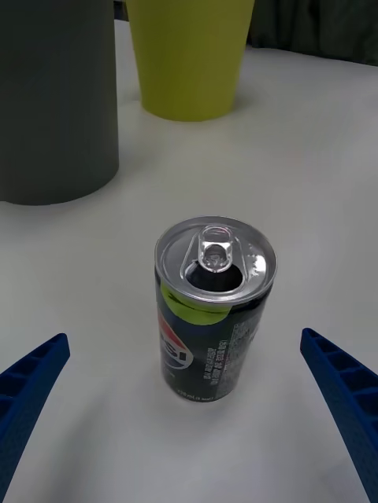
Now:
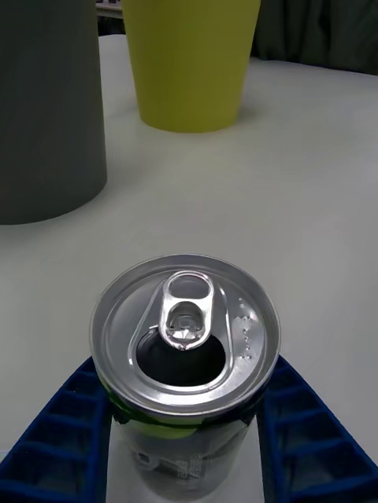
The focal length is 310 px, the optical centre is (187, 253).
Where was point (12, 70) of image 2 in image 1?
[47, 72]
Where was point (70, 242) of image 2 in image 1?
[93, 221]
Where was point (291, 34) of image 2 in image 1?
[282, 22]
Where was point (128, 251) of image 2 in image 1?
[145, 228]
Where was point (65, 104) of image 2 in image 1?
[89, 99]
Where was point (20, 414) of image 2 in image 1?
[73, 352]
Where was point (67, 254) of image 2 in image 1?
[92, 230]
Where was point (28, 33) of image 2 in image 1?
[62, 40]
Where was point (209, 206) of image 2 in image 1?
[211, 188]
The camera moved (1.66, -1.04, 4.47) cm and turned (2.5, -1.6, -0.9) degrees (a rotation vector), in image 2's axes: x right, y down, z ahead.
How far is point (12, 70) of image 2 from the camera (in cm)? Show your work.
Match in image 1: (47, 72)
Lens distortion: small
With the camera's turn undone = (47, 72) rotated by (-2.5, 1.6, 0.9) degrees = (63, 90)
Parallax in x = 63 - 12 = 51 px
Pixels from centre = 63 - 187 = -124 px
Depth = (focal length × move right - pixels from centre × move ahead) / parallax = (310 × 1.66 - (-124) × 4.47) / 51 = (514.6 - (-554.28)) / 51 = 1068.88 / 51 = 21.0 cm
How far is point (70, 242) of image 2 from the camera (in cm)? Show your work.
Match in image 1: (93, 221)
Lens distortion: small
With the camera's turn undone = (93, 221) rotated by (-2.5, 1.6, 0.9) degrees = (103, 233)
Parallax in x = 103 - 70 = 33 px
Pixels from centre = 103 - 187 = -84 px
Depth = (focal length × move right - pixels from centre × move ahead) / parallax = (310 × 1.66 - (-84) × 4.47) / 33 = (514.6 - (-375.48)) / 33 = 890.08 / 33 = 27.0 cm
